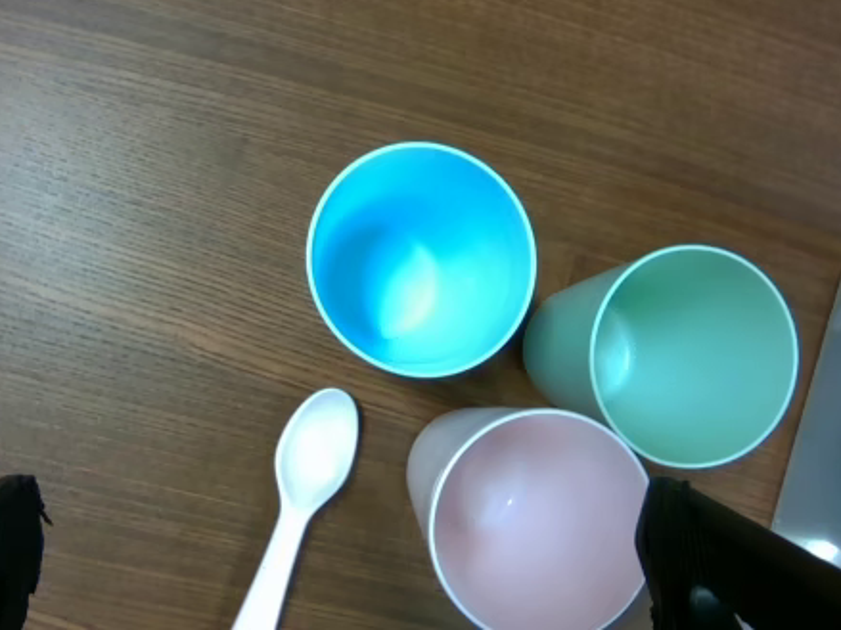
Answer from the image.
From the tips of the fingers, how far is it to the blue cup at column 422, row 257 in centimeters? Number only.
19.9
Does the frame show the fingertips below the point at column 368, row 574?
no
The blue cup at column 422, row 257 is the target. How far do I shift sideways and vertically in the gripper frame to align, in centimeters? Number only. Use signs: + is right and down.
3.6, 4.1
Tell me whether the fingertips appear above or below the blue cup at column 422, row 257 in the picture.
below
